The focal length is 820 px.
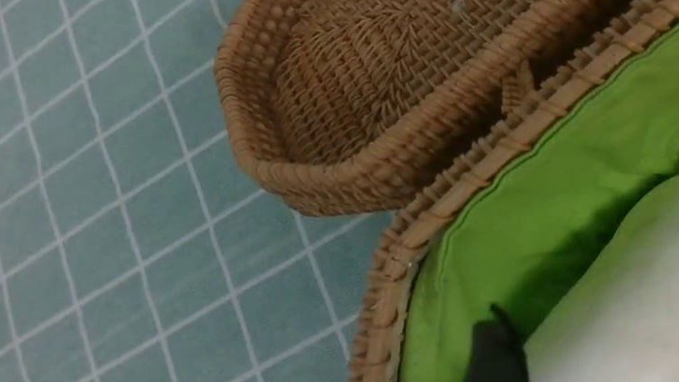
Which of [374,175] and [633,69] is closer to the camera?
[633,69]

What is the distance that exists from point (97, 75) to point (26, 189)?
0.080 m

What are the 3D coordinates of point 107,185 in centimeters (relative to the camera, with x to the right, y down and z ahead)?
(-12.8, -0.3, 47.5)

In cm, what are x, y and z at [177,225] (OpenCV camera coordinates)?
(-8.4, 1.8, 44.3)

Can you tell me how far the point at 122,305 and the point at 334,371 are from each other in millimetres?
136

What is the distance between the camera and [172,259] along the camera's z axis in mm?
441

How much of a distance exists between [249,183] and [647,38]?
264 mm

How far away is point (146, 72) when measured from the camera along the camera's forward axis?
47.5 cm

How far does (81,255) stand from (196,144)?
94 mm

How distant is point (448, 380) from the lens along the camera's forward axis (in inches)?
8.07

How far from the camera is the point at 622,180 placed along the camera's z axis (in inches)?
8.40

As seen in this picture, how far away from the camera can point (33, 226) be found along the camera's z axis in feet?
1.635

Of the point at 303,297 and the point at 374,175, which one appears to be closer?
the point at 374,175

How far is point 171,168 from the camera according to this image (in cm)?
45.3

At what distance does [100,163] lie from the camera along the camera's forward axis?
481mm

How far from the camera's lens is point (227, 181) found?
1.417 ft

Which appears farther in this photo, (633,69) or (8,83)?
(8,83)

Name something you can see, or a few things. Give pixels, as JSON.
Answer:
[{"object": "basket lid", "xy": [430, 21]}, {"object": "radish", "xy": [649, 330]}]
